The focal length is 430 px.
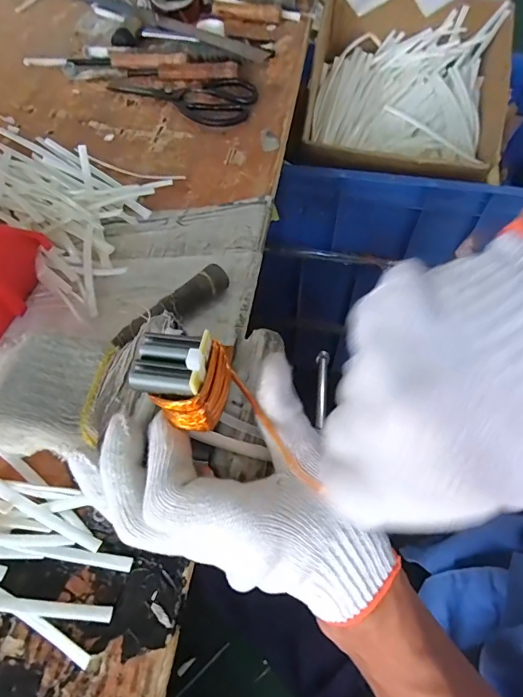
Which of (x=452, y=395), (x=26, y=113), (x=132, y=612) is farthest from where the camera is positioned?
(x=26, y=113)

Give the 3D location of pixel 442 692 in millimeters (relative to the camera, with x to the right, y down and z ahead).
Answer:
(93, 177, 223)

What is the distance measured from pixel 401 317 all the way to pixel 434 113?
84.4 cm

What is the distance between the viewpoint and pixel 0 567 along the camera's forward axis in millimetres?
311

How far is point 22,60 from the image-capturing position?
2.416 ft

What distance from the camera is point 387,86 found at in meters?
0.87

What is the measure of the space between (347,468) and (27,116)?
0.75 metres

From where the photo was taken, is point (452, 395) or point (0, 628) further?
point (0, 628)

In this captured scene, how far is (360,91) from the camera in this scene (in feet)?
2.73

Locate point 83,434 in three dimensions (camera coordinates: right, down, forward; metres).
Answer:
(-0.111, 0.053, 0.270)

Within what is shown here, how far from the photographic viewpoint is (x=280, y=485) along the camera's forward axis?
8.65 inches

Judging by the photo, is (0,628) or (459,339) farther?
(0,628)

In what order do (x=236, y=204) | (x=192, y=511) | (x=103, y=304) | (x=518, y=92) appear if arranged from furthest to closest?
(x=518, y=92), (x=236, y=204), (x=103, y=304), (x=192, y=511)

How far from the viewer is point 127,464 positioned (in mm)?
218

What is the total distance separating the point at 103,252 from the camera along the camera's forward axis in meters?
0.47

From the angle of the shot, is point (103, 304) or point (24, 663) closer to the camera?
point (24, 663)

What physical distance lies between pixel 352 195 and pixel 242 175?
248 mm

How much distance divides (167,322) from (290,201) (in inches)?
21.87

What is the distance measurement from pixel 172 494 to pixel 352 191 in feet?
2.13

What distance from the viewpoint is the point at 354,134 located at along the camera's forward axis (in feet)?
2.71

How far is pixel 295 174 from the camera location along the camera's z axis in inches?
28.20

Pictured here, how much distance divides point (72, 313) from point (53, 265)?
67 millimetres

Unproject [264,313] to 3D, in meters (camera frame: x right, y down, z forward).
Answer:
(0.008, -0.087, 1.082)
